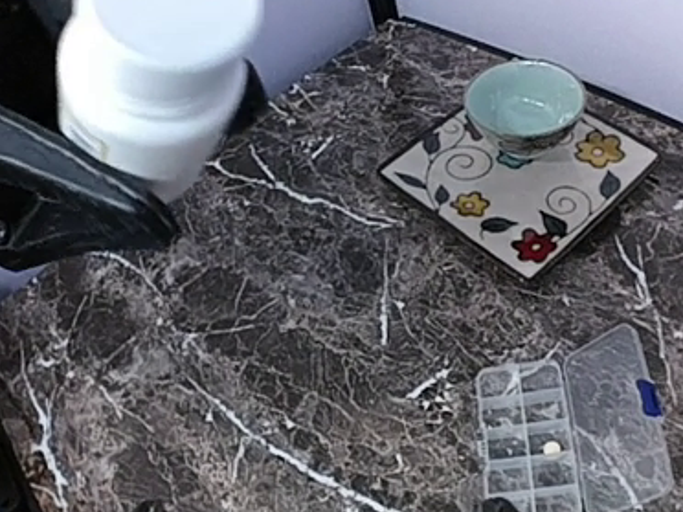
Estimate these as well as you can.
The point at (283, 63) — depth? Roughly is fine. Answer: 83 cm
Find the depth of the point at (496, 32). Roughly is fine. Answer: 76 cm
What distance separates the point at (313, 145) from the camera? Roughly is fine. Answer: 70 cm
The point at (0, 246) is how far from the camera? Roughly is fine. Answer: 15 cm
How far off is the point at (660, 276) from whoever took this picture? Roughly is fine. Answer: 49 cm
